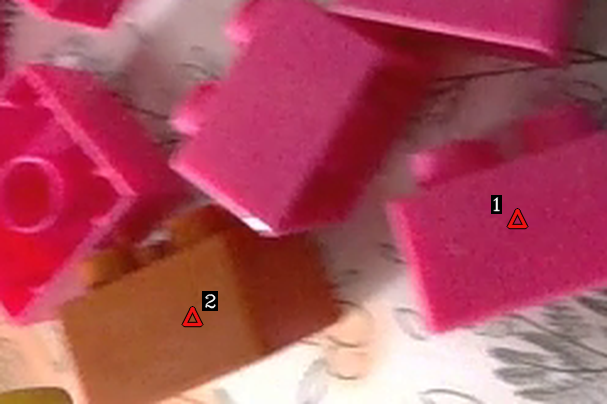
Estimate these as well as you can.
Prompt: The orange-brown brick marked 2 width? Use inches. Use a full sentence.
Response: In reality, the orange-brown brick marked 2 is 0.8 inches wide.

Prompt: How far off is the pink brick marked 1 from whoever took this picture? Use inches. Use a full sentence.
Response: The distance between the lens and the pink brick marked 1 is 5.0 inches.

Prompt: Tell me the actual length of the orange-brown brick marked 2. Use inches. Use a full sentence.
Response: Judging from the image, the orange-brown brick marked 2 is about 1.6 inches long.

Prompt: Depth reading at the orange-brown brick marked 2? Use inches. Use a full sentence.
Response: In camera coordinates, the orange-brown brick marked 2 has a depth of 5.4 inches.

